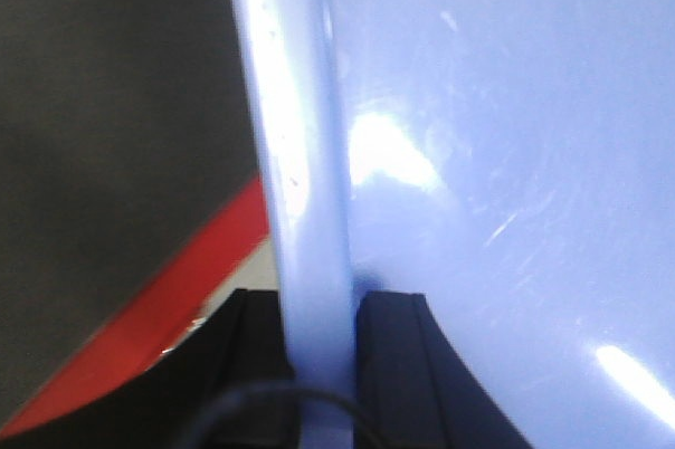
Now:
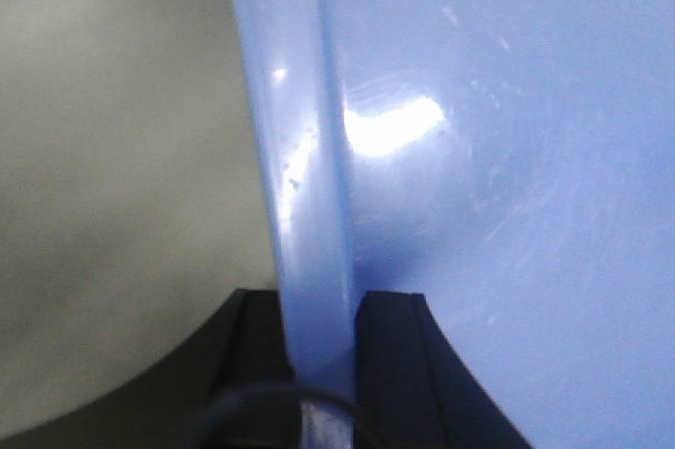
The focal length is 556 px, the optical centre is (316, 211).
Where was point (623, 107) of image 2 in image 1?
[633, 112]
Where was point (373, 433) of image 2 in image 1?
on the gripper
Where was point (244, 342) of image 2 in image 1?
on the gripper
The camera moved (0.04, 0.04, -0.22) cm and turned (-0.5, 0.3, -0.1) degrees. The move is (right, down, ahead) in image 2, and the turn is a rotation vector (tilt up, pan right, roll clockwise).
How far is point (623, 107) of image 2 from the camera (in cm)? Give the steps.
Match in image 1: (633, 112)
Lens distortion: small
Without the rotation = (633, 112) rotated by (0.5, -0.3, 0.1) degrees = (630, 108)
Disparity in x = 630 - 623 = 7 px, too small to triangulate
Depth ≈ 13.9 cm
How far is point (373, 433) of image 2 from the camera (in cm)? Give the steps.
Match in image 1: it moves with the camera, so can't triangulate
Depth ≈ 7.1 cm
